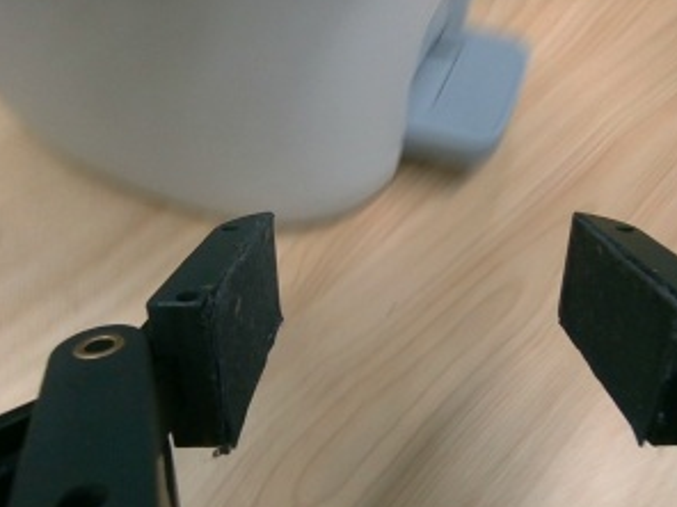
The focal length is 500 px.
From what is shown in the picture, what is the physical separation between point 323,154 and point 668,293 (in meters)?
0.113

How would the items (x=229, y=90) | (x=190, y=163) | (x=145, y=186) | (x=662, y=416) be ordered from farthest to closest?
(x=145, y=186)
(x=190, y=163)
(x=229, y=90)
(x=662, y=416)

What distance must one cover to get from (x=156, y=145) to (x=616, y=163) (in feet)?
0.606

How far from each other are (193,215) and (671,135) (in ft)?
0.697

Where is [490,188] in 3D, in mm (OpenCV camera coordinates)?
(63, -27, 201)

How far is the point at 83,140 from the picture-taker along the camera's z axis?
194mm

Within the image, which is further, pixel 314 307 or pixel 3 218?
pixel 3 218

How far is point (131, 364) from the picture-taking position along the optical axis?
7.2 cm

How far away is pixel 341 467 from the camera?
0.488 ft

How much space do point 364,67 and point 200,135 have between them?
5.7cm

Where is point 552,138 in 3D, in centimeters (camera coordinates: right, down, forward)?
(9.6, -5.2, 21.5)

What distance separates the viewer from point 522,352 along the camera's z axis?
164 millimetres

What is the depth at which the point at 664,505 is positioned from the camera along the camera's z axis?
0.136m

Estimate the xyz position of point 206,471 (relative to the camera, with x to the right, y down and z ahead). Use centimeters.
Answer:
(-3.9, 6.5, 15.0)

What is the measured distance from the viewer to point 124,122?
17.3 centimetres

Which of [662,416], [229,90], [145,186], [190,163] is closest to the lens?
[662,416]

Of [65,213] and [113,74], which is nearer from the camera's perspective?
[113,74]

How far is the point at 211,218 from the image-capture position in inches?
7.79

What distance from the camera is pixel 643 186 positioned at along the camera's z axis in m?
0.199

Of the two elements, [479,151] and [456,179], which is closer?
[479,151]

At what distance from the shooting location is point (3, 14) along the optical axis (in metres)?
0.158

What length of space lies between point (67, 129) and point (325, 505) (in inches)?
6.38
